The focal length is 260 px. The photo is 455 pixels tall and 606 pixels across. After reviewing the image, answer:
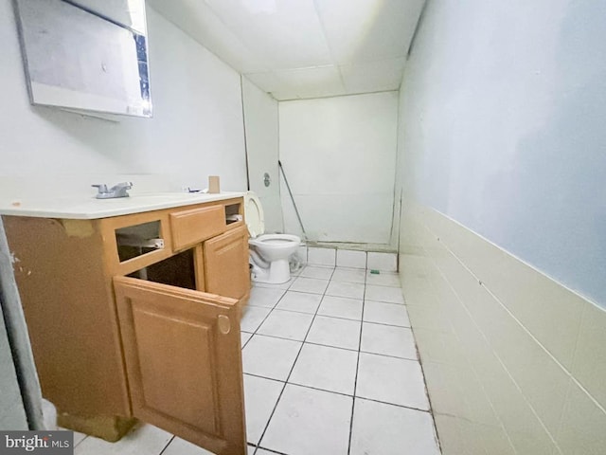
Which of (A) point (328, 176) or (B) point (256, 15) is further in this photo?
(A) point (328, 176)

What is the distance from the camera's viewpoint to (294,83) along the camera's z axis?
2549mm

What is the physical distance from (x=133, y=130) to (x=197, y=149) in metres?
0.48

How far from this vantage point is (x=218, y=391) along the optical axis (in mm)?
709

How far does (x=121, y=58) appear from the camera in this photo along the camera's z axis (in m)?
1.20

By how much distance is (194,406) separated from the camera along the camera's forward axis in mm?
752

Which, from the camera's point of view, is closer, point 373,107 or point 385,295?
point 385,295

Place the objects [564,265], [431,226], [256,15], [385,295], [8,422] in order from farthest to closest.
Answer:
1. [385,295]
2. [256,15]
3. [431,226]
4. [564,265]
5. [8,422]

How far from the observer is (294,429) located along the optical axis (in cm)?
97

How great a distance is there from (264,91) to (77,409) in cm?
278

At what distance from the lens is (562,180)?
1.24ft

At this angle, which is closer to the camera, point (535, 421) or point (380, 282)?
point (535, 421)

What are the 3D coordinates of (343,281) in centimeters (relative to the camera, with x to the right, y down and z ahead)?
(36, 48, 237)

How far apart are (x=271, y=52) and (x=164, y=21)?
2.33 feet

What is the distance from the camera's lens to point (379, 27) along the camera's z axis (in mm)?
1623

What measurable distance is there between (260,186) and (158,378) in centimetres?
212

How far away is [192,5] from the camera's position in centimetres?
141

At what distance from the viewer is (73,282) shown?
2.65 ft

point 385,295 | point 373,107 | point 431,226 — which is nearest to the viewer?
point 431,226

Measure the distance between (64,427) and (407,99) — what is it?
2.71m

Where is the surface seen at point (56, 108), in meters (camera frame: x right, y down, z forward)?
(-0.98, -0.47, 1.04)

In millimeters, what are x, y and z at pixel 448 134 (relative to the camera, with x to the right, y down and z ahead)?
(533, -342, 964)

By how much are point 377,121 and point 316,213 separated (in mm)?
1204
